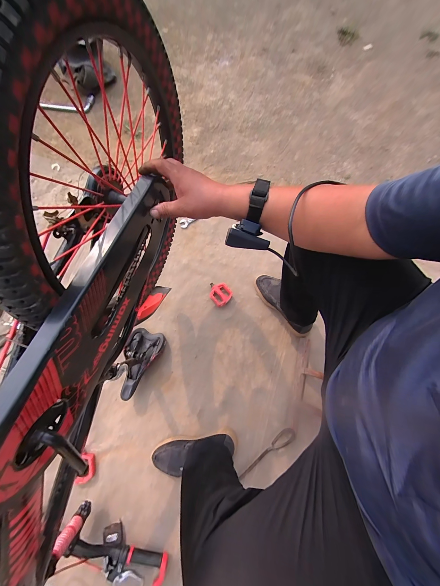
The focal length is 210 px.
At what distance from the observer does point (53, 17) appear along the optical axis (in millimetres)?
176

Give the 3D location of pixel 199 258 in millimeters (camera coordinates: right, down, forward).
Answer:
(-83, -143, 860)

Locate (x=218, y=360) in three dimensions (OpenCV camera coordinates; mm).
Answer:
(-7, 241, 753)

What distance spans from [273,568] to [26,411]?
0.354 m

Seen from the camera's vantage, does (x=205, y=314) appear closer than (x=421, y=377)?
No

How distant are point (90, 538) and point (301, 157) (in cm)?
153.8

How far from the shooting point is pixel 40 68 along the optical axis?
18.1cm

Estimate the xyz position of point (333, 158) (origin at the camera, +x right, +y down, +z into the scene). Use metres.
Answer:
(0.488, -0.578, 0.899)

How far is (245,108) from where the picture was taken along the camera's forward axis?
1.009m

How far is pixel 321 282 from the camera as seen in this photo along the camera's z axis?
45.3cm

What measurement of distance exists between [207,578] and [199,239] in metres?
0.856

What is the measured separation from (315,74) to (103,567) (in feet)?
6.377

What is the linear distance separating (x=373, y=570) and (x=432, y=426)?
0.748 ft

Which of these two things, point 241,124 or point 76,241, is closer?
point 76,241

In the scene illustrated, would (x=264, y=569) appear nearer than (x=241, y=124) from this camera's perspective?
Yes

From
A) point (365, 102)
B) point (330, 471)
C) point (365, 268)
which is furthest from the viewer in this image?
point (365, 102)

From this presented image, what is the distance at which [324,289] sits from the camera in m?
0.458

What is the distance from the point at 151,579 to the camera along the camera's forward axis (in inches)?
23.26

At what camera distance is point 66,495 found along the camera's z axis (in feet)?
1.496

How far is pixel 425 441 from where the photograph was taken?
0.183 m

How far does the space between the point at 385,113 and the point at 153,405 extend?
1.520 m

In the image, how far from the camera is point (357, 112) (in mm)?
902

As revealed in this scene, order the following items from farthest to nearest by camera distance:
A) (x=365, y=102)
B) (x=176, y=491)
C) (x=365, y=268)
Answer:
1. (x=365, y=102)
2. (x=176, y=491)
3. (x=365, y=268)
